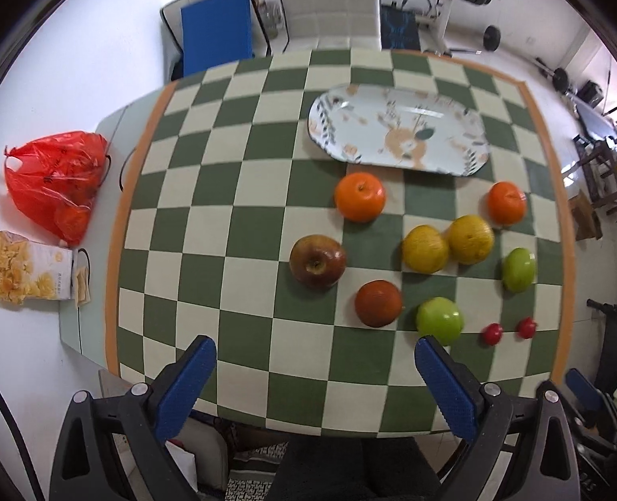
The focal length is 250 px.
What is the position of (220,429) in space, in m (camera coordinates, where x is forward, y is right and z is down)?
(0.688, -0.332, 0.653)

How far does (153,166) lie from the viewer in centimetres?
37.2

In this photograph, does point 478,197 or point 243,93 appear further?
point 243,93

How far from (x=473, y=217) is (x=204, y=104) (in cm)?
48.1

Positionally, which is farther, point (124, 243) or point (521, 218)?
point (124, 243)

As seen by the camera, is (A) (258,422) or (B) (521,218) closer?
(B) (521,218)

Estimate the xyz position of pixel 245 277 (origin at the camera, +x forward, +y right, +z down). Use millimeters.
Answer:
(308, -81, 34)

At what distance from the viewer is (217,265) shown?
317mm

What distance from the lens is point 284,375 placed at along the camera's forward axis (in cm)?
27.9

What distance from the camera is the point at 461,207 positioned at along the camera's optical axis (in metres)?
0.280

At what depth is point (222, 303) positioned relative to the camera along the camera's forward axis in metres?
0.307

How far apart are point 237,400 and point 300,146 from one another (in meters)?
0.367

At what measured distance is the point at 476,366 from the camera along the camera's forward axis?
24.2 cm

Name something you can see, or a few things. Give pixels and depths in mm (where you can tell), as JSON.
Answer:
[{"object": "dark red fruit", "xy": [378, 303], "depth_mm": 241}, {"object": "red plastic bag", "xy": [56, 182]}, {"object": "snack box", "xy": [30, 270]}, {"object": "checkered table", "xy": [232, 218], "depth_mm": 325}, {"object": "empty oval deer-print plate", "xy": [398, 130], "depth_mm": 303}, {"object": "red apple", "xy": [317, 261], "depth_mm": 254}]

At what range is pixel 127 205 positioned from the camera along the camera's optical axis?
1.210 feet

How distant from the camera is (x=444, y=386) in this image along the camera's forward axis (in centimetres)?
7.7

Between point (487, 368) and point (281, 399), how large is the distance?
0.284 m

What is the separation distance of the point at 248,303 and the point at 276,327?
49 millimetres
